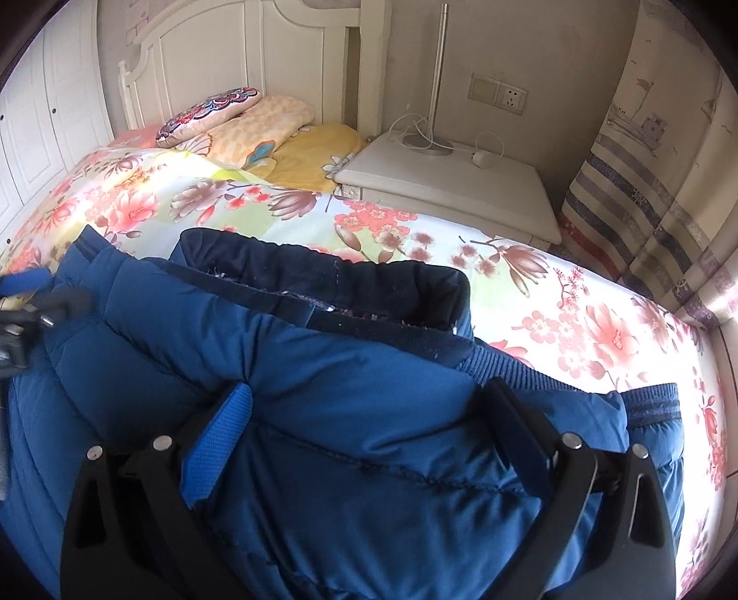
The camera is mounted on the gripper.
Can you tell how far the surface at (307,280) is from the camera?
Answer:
17.5 centimetres.
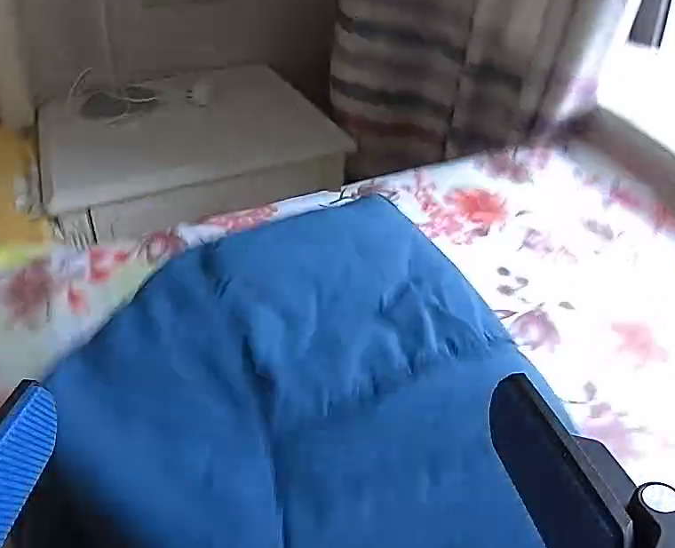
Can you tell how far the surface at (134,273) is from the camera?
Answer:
43.1 centimetres.
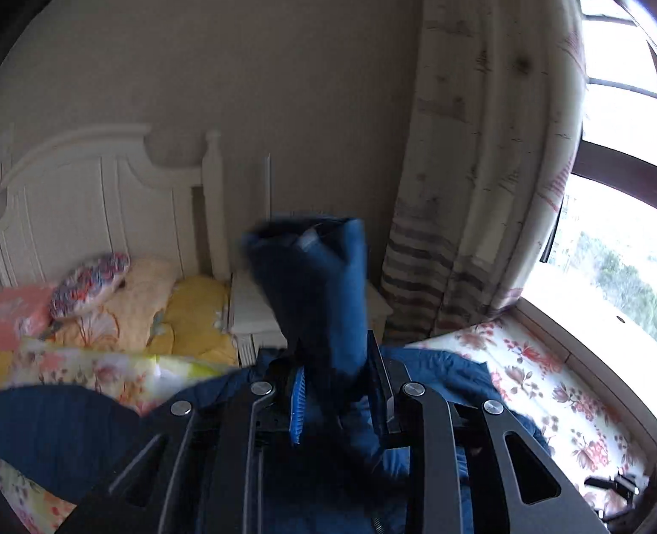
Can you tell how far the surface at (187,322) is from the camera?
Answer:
74.7 centimetres.
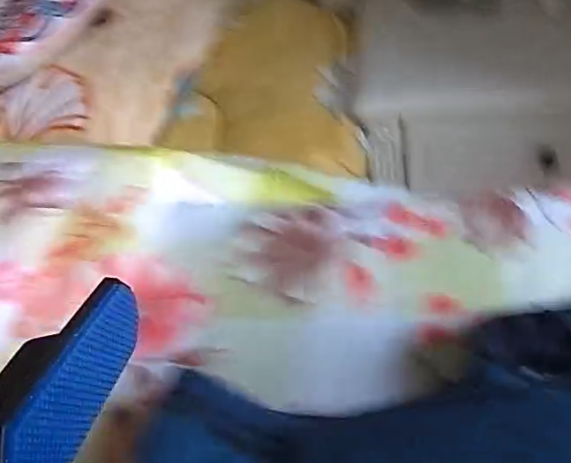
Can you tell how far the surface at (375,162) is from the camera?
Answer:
74.7 centimetres.
